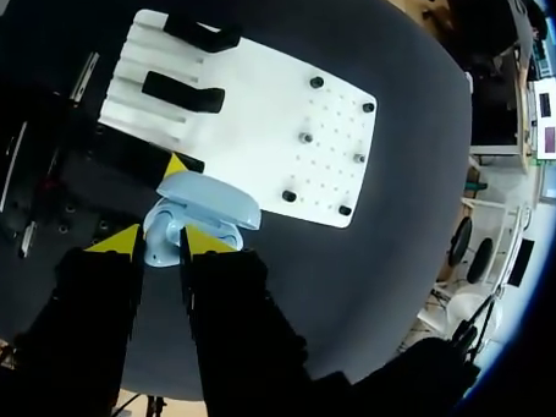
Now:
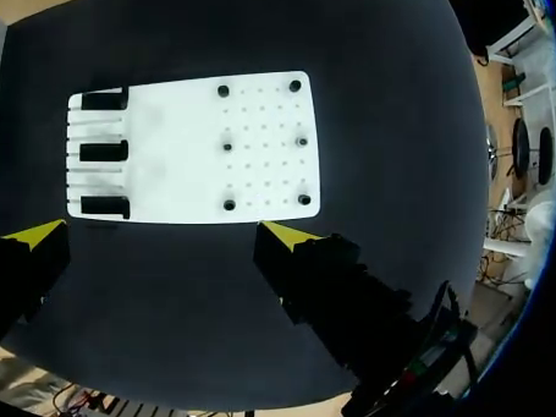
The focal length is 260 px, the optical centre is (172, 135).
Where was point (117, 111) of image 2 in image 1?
[203, 52]
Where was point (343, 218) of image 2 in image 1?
[360, 236]
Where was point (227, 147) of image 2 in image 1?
[306, 138]
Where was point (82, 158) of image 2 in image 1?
[144, 88]
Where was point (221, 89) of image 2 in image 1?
[316, 80]
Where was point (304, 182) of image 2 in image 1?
[348, 195]
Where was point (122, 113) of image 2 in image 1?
[207, 56]
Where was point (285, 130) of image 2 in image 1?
[349, 142]
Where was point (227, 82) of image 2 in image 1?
[322, 76]
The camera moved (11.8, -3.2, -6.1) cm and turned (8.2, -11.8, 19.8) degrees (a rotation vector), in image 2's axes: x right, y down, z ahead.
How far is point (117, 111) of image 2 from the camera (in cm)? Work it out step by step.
Match in image 1: (203, 52)
Lens distortion: small
Corrected for the turn = (203, 52) rotated by (-8.2, 11.8, -19.8) degrees = (232, 74)
Disparity in x = 232 - 117 = 115 px
Pixels from centre = 232 - 172 = 60 px
Depth = (focal length * move right - pixels from centre * move ahead) / disparity = (260 * 11.8 - 60 * (-6.1)) / 115 = (3068 - (-366)) / 115 = 3434 / 115 = 29.9 cm
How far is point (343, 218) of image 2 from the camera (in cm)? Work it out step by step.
Match in image 1: (360, 236)
Lens distortion: too large to triangulate
Depth by eye: about 23.1 cm
